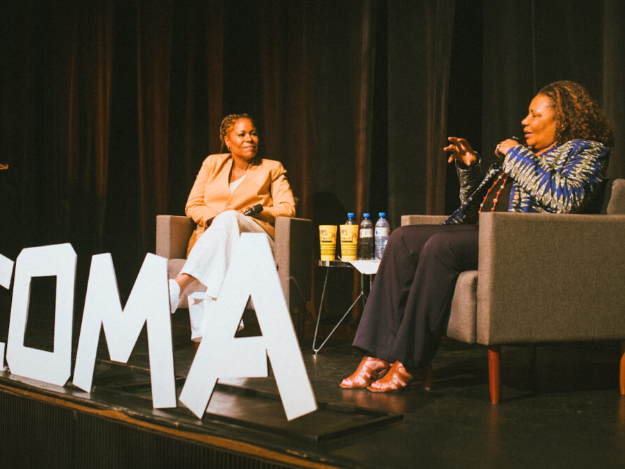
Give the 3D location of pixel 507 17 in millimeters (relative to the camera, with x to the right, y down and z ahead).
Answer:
(927, -1032, 2994)

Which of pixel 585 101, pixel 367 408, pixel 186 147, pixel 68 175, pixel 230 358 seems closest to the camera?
pixel 230 358

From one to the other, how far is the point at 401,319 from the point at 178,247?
145cm

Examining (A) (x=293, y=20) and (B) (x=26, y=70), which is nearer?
(A) (x=293, y=20)

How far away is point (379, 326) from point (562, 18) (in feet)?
5.69

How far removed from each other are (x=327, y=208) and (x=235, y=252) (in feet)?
6.90

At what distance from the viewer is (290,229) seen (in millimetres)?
2671

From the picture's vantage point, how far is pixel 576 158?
6.60 ft

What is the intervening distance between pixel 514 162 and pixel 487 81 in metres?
1.13

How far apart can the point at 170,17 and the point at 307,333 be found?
2527 mm

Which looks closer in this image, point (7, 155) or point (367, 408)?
point (367, 408)

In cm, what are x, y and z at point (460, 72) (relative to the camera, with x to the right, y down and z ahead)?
(75, -82, 319)

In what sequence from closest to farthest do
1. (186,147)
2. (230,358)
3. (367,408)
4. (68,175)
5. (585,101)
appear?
(230,358)
(367,408)
(585,101)
(186,147)
(68,175)

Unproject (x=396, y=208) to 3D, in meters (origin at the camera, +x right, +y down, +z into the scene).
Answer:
(0.43, -0.14, 3.23)

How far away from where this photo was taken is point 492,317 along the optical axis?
1839 mm

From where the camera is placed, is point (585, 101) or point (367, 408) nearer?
point (367, 408)

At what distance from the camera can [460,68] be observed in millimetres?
3184

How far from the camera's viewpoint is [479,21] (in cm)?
316

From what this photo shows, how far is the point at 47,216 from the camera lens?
551 centimetres

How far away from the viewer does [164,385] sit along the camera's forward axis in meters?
1.58

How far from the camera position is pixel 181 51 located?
14.5ft

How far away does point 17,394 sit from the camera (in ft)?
6.09

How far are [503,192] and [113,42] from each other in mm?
3614
